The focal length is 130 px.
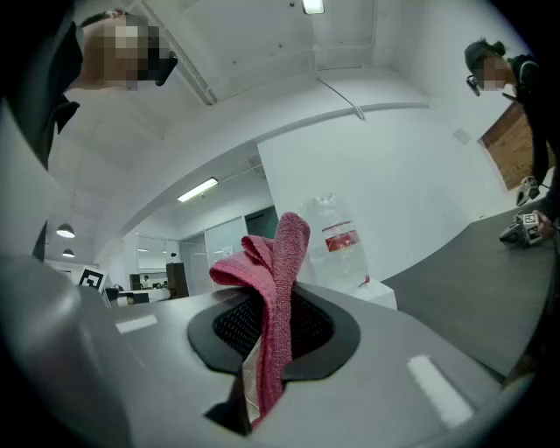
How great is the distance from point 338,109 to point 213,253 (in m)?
3.509

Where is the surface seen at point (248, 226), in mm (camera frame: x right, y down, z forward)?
(-734, 148, 3020)

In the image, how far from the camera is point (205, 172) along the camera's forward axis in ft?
4.009

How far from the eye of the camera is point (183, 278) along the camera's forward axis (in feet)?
3.550

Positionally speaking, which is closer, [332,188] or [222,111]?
[332,188]

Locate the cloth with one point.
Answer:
(278, 290)

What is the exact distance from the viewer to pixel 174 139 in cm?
144.2

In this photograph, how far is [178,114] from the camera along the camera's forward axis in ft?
4.894

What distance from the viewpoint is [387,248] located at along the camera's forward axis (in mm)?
685

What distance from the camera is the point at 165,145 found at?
1.492m

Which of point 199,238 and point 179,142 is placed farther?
point 199,238

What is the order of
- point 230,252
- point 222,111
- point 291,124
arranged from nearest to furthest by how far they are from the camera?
point 291,124, point 222,111, point 230,252

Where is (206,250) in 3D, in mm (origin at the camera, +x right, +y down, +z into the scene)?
(-1876, 790, 3062)

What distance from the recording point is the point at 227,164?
1231 millimetres

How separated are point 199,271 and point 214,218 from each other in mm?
1486

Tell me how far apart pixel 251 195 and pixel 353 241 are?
283.3 cm

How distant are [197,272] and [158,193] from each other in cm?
261.4

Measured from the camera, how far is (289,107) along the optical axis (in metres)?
1.033
